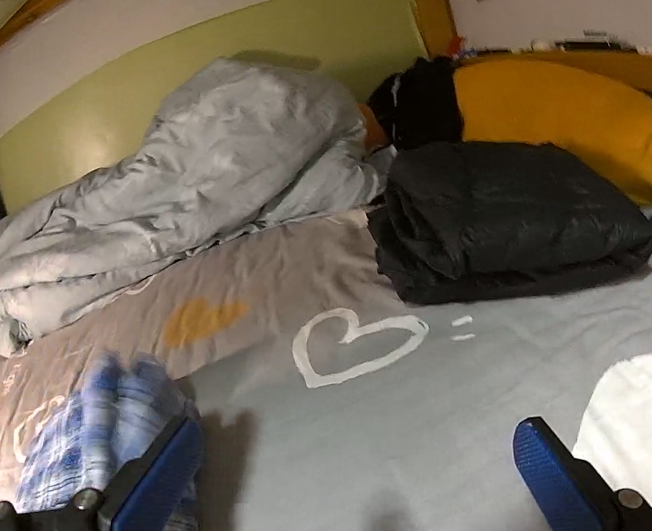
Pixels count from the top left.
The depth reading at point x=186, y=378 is 0.389 m.
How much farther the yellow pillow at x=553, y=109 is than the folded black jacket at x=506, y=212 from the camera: 0.205 m.
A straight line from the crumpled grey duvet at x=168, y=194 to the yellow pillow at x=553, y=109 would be 0.743 m long.
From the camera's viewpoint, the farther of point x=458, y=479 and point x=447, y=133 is point x=447, y=133.
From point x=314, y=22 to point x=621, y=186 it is 0.928 m.
